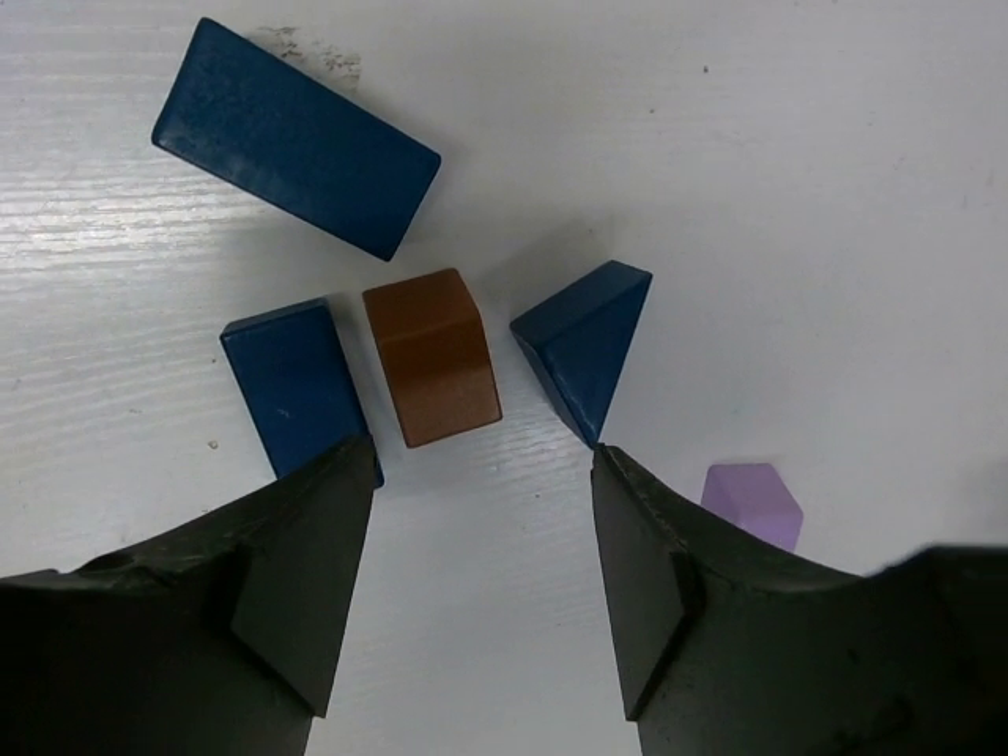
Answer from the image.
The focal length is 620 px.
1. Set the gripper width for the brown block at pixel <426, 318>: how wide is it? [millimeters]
29 millimetres.
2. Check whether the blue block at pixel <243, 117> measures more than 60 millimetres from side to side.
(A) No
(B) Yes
A
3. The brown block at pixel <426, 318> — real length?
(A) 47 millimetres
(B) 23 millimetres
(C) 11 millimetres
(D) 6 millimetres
A
